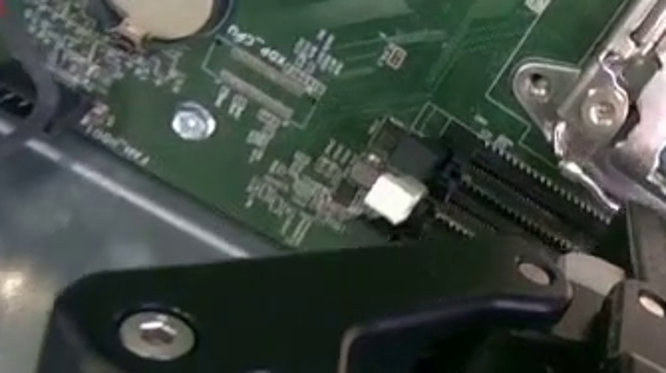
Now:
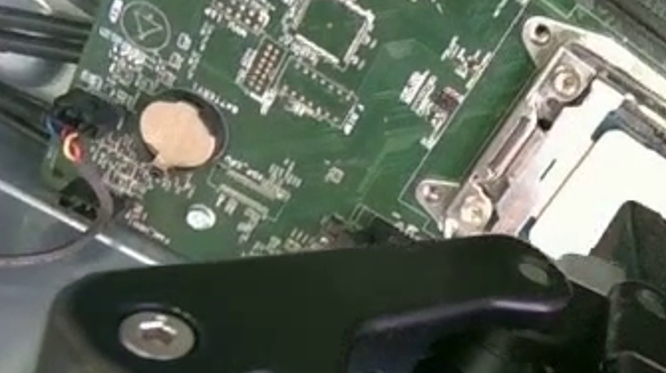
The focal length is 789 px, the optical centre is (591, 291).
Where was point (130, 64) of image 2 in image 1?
out of view
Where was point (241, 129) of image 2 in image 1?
out of view
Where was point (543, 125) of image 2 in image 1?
out of view
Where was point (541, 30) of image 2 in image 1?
out of view
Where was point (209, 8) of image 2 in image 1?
out of view
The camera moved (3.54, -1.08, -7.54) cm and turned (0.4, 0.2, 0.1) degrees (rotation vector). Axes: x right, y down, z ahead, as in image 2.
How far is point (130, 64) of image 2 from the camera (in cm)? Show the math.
Match in image 1: out of view, so can't triangulate
Estimated depth ≈ 21.1 cm
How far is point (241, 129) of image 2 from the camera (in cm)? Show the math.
Match in image 1: out of view, so can't triangulate
Estimated depth ≈ 22.1 cm
